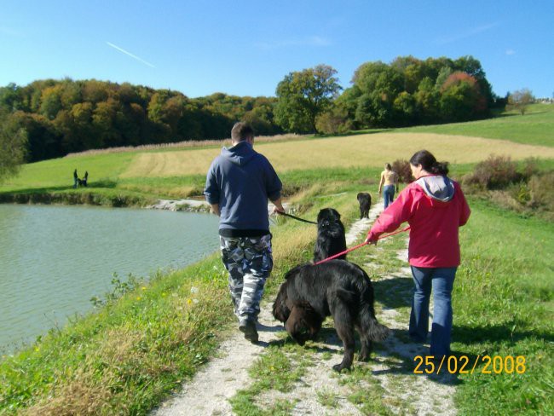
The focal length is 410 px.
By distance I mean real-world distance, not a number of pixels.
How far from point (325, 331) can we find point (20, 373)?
2892mm

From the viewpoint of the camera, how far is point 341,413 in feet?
9.66

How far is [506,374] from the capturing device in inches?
133

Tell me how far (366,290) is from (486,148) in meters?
36.2

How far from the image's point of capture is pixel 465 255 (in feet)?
24.3

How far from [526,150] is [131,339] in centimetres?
3676

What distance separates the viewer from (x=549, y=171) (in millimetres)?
23938

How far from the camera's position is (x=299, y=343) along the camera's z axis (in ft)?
13.5

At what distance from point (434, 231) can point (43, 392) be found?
339cm

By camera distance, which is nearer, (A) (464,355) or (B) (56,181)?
(A) (464,355)

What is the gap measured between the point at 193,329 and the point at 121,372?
0.98m

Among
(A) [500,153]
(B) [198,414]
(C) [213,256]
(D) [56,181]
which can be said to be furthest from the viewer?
(D) [56,181]

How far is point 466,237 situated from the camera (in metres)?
9.31

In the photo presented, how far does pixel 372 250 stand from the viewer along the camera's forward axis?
8242 mm

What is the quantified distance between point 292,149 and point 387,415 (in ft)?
139

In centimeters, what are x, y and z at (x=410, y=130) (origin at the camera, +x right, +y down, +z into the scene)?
(1803, -1043, 5562)

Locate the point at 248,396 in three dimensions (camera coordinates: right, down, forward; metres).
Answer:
(-0.22, 1.44, 3.15)

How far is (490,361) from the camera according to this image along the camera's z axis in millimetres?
3607

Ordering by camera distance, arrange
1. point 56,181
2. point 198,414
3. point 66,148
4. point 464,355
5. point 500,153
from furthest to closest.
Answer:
point 66,148, point 56,181, point 500,153, point 464,355, point 198,414

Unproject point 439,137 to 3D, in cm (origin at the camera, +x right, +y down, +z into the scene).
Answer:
(1751, -758, 4438)

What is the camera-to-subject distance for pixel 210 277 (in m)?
6.13

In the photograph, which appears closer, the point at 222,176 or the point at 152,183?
the point at 222,176

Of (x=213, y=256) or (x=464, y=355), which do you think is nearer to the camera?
(x=464, y=355)
